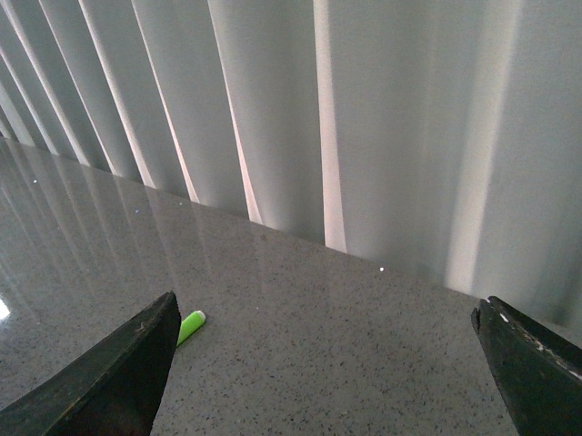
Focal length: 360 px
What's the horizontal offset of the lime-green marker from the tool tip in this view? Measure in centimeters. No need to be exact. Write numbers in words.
eleven centimetres to the left
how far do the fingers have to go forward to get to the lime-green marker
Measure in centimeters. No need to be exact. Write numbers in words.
twenty centimetres
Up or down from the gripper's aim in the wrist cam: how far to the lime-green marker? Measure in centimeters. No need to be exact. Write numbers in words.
twenty-one centimetres down
